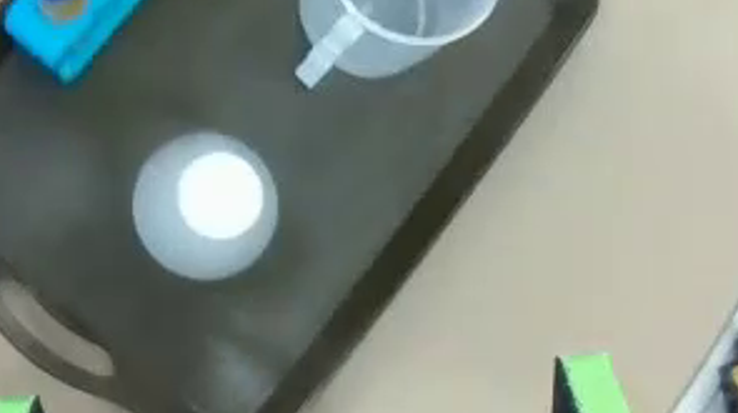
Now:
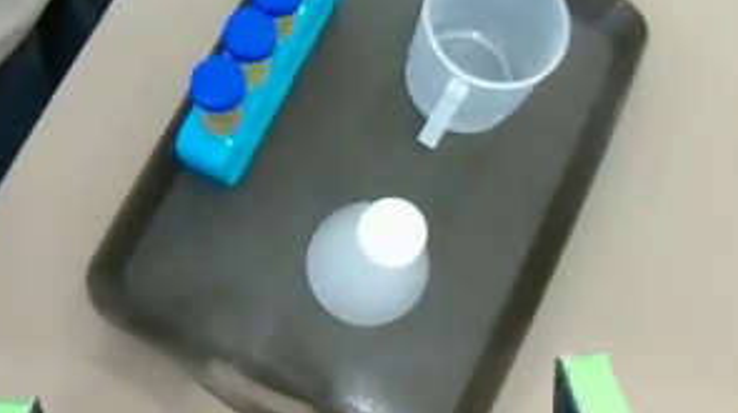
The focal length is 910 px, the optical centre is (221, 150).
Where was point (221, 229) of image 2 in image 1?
[45, 128]
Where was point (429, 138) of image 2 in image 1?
[308, 74]
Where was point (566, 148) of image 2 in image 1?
[471, 118]
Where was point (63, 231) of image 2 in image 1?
out of view
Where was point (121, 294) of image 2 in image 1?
out of view
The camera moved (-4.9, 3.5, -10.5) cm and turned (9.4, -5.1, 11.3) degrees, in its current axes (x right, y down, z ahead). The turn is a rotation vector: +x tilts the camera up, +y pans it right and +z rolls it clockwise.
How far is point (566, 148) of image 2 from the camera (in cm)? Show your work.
Same point in image 1: (471, 118)
Lens distortion: too large to triangulate
Depth ≈ 64.4 cm
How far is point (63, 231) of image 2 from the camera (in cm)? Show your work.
Same point in image 1: out of view, so can't triangulate
Depth ≈ 65.0 cm
